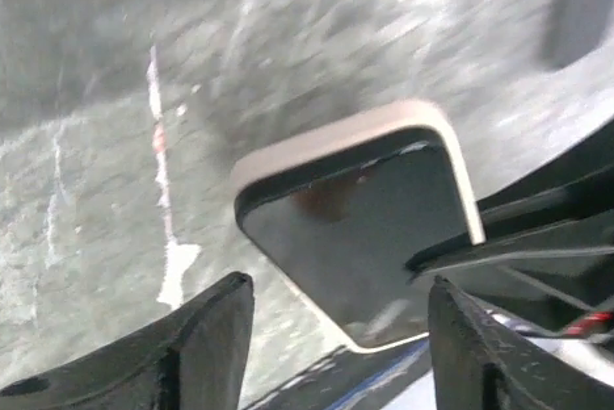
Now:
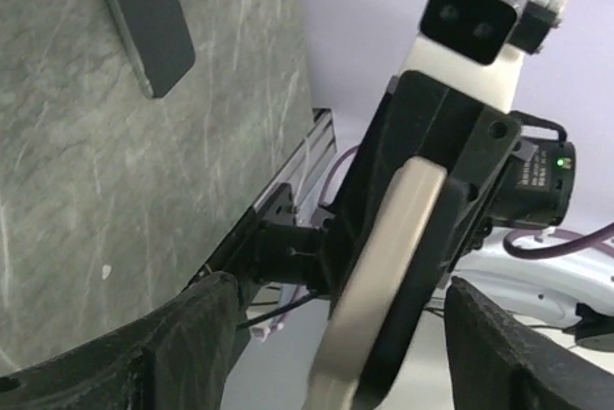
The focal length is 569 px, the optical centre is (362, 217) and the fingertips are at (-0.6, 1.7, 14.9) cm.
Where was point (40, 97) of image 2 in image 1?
[472, 31]
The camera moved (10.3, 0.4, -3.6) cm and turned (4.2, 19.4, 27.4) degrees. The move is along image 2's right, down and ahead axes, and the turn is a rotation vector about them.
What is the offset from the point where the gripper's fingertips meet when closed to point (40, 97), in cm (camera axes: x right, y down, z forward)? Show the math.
Match in image 1: (472, 31)
Lens distortion: small
With the camera's turn undone = (472, 31) rotated by (-4.2, -19.4, -27.4) degrees = (196, 88)
Parallax in x = 196 - 40 = 156 px
Pixels from centre = 196 - 362 = -166 px
Depth = (focal length * move right - pixels from centre * move ahead) / parallax = (569 * 10.3 - (-166) * (-3.6)) / 156 = (5860.7 - 597.6) / 156 = 5263.1 / 156 = 33.7 cm
Right of the camera ~ -19.3 cm
Down from the camera ~ -7.2 cm
From the fingertips = (right, down, depth) - fingertips = (-19.3, -7.2, 33.7) - (-0.6, 1.7, 14.9) = (-18.7, -8.9, 18.8) cm
Between the fingers? no
